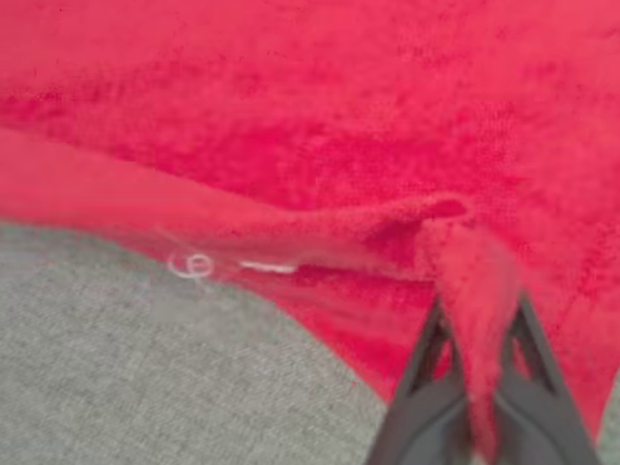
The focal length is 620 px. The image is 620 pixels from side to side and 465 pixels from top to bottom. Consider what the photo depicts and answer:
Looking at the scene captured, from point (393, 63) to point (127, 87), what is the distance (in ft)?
0.23

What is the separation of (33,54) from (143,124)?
3.8cm

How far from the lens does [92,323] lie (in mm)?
166

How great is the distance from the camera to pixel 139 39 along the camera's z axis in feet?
0.60

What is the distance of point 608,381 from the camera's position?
0.13 meters

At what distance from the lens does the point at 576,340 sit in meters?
0.14

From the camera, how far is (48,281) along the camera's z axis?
17.1 cm

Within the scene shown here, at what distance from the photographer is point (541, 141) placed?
150mm

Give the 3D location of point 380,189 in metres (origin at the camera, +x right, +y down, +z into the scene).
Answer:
(0.017, -0.011, 0.156)

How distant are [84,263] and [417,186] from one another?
0.08m

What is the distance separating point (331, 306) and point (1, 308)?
3.22 inches

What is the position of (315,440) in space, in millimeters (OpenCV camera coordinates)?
(1, 48, 145)

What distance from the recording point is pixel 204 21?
182 mm

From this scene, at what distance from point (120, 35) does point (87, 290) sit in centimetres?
6.9

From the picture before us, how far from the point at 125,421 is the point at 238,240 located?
5.0 cm

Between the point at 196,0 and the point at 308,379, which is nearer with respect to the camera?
the point at 308,379

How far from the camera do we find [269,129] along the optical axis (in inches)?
6.59

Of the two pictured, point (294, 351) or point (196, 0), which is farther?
point (196, 0)

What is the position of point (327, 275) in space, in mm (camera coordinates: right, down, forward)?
(4, 10, 151)

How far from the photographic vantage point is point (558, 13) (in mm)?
162
